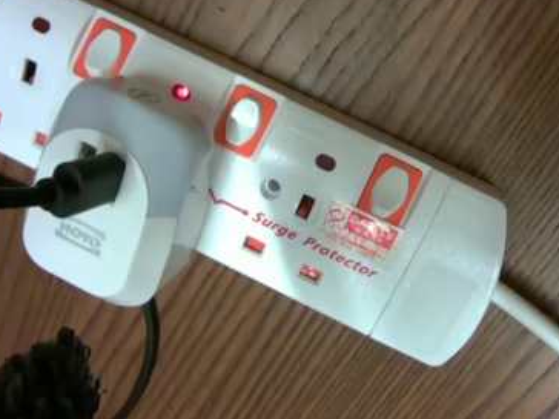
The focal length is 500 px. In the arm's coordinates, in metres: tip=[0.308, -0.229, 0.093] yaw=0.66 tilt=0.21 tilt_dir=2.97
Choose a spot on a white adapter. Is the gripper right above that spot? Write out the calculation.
White adapter: pixel (100, 249)
Where the gripper would land: (377, 222)
Gap right in the picture ≈ -0.081 m
Gap up in the picture ≈ -0.002 m
Picture right, in the arm's axes = (cos(yaw), sin(yaw)) = (cos(0.66), sin(0.66)) = (0.790, 0.613)
Picture up, in the arm's axes = (-sin(yaw), cos(yaw)) = (-0.613, 0.790)
Move = gap right × picture right + gap up × picture up = -0.081 × (0.790, 0.613) + (-0.002) × (-0.613, 0.790) = (-0.063, -0.051) m
New position = tip + move = (0.308, -0.229) + (-0.063, -0.051) = (0.245, -0.280) m
Length of the move = √((-0.063)² + (-0.051)²) = 0.081 m
Lined up (within 0.02 m)? 0.081 ≥ 0.02, so no
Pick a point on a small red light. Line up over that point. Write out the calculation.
Small red light: pixel (180, 91)
Where the gripper would land: (377, 222)
Gap right in the picture ≈ -0.068 m
Gap up in the picture ≈ 0.043 m
Picture right, in the arm's axes = (cos(yaw), sin(yaw)) = (cos(0.66), sin(0.66)) = (0.790, 0.613)
Picture up, in the arm's axes = (-sin(yaw), cos(yaw)) = (-0.613, 0.790)
Move = gap right × picture right + gap up × picture up = -0.068 × (0.790, 0.613) + 0.043 × (-0.613, 0.790) = (-0.080, -0.008) m
New position = tip + move = (0.308, -0.229) + (-0.080, -0.008) = (0.228, -0.237) m
Length of the move = √((-0.080)² + (-0.008)²) = 0.080 m
Lined up before moving (within 0.02 m)? 0.080 ≥ 0.02, so no
